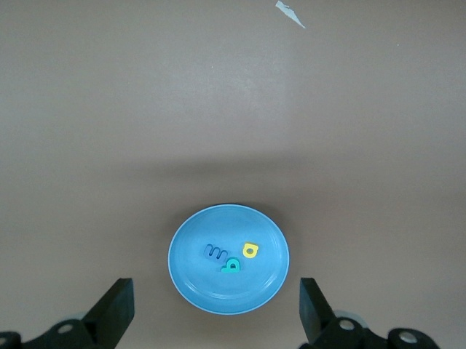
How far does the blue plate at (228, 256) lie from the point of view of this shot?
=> Maybe 47.9 centimeters.
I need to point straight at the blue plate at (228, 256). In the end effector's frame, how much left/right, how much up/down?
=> Go 0.1 centimeters left and 9.9 centimeters down.
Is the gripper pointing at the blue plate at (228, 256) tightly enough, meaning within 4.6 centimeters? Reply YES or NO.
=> NO
